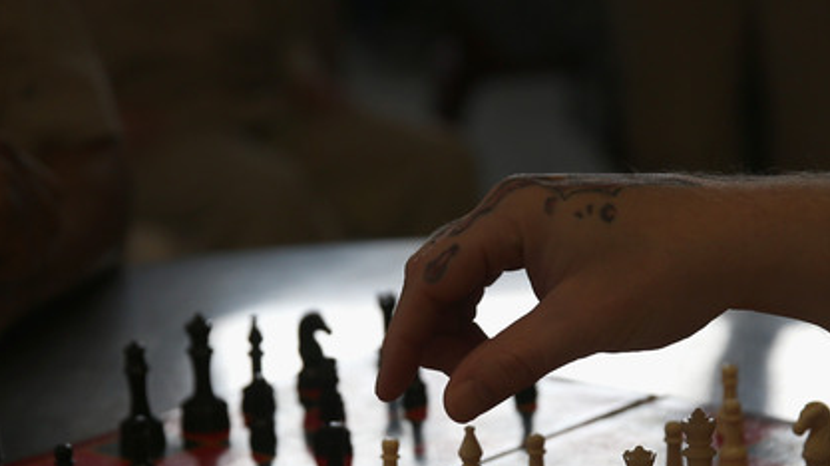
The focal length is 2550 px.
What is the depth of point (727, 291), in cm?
108.6
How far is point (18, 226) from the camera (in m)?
1.47
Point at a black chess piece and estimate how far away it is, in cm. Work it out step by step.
Position in the image: (259, 401)
Endpoints: (255, 319), (263, 459)
Size in pixels = √((263 − 255)² + (459 − 319)²) = 140 px
Real size ≈ 7.1 cm
Distance = focal length × real size ÷ size in pixels = 2550 × 7.1 ÷ 140 = 129.3 cm
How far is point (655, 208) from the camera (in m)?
1.08
